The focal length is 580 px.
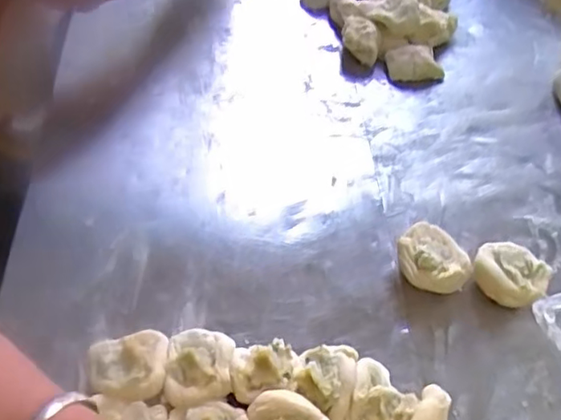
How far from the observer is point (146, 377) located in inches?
13.75

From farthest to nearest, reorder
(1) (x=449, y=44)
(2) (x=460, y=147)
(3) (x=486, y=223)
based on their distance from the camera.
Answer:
(1) (x=449, y=44)
(2) (x=460, y=147)
(3) (x=486, y=223)

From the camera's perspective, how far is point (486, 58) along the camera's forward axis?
615 mm

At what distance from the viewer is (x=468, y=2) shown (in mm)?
664

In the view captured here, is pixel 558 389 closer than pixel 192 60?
Yes

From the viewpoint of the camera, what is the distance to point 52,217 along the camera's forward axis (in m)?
0.435

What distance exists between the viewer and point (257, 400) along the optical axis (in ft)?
1.151

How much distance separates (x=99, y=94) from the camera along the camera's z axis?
56.5 cm

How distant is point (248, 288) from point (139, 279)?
0.263 feet

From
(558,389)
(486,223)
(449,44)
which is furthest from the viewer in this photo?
(449,44)

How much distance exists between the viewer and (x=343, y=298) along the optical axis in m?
0.431

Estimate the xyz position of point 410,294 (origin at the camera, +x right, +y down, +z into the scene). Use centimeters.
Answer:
(9.6, 6.3, 44.1)

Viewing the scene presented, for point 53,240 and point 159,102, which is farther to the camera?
point 159,102

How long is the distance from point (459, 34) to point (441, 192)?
0.712 feet

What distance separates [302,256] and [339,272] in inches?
1.21

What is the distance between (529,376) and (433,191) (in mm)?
163

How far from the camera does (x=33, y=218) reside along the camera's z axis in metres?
0.433

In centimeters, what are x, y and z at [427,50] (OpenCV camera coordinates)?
(14.4, -15.7, 58.5)

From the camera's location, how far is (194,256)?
0.440m

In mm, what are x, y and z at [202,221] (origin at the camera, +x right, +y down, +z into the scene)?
(-62, 9, 461)

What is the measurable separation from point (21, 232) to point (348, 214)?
0.835ft

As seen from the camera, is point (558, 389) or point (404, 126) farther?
point (404, 126)

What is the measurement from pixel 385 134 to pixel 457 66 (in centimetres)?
13.4
